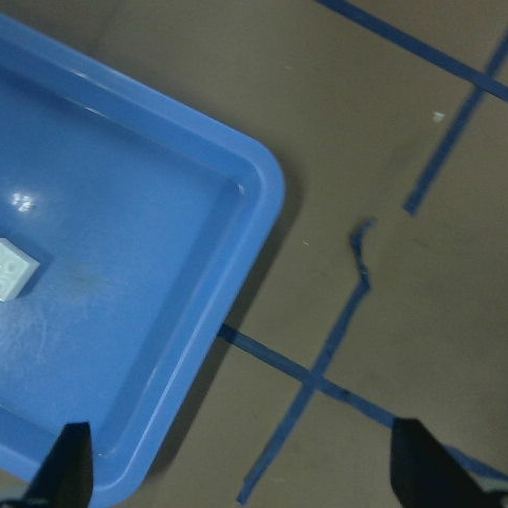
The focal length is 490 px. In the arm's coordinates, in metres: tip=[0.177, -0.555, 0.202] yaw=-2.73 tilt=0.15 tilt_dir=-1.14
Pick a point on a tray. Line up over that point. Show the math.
Tray: at (142, 203)
Going straight down, the gripper lands at: (220, 344)
Offset right in the image ≈ -0.055 m
Offset up in the image ≈ 0.102 m
Image right, in the arm's axes = (cos(yaw), sin(yaw)) = (cos(-2.73), sin(-2.73)) = (-0.916, -0.400)
Image up, in the arm's axes = (-sin(yaw), cos(yaw)) = (0.400, -0.916)
Move = offset right × image right + offset up × image up = -0.055 × (-0.916, -0.400) + 0.102 × (0.400, -0.916) = (0.091, -0.071) m
New position = tip + move = (0.177, -0.555) + (0.091, -0.071) = (0.268, -0.626) m
Length of the move = √(0.091² + (-0.071)²) = 0.115 m
Lined up to begin with (within 0.02 m)? 0.115 ≥ 0.02, so no
